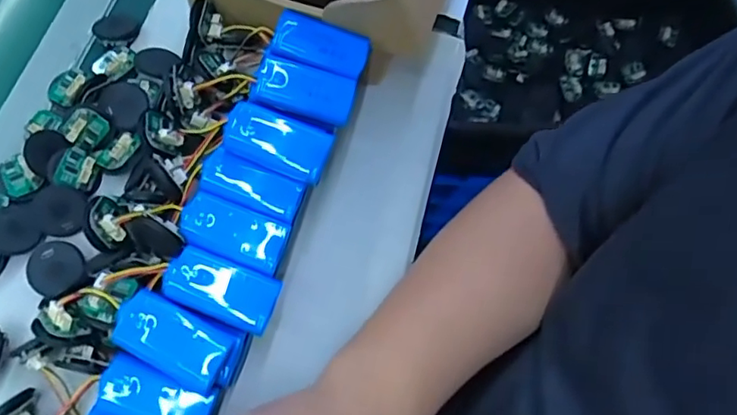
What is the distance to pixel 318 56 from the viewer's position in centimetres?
39.9

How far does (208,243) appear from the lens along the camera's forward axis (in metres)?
0.37

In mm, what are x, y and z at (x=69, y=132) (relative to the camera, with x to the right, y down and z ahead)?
(-224, -56, 407)

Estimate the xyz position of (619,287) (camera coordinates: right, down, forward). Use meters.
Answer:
(0.120, 0.038, 0.311)

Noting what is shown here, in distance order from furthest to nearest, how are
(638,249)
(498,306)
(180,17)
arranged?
(180,17), (498,306), (638,249)

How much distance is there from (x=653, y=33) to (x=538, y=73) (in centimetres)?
20.7

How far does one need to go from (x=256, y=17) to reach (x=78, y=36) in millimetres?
163

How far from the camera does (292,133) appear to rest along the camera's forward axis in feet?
1.24

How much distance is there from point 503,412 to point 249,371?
161mm

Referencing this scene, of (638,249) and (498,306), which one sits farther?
(498,306)

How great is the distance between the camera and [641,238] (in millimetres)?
300

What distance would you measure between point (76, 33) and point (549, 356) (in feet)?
1.43

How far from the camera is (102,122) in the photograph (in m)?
0.41

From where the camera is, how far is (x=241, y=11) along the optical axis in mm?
438

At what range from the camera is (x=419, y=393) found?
34.2 cm

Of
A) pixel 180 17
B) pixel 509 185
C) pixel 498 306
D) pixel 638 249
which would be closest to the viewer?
pixel 638 249

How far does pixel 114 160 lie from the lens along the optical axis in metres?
0.41

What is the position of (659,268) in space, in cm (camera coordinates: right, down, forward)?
(12.9, 2.6, 29.1)

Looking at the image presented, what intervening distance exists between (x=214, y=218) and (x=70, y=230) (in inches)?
4.76

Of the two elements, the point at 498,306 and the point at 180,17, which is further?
the point at 180,17

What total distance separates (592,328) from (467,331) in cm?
6.5

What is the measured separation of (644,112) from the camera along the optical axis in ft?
1.09

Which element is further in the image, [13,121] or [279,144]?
[13,121]
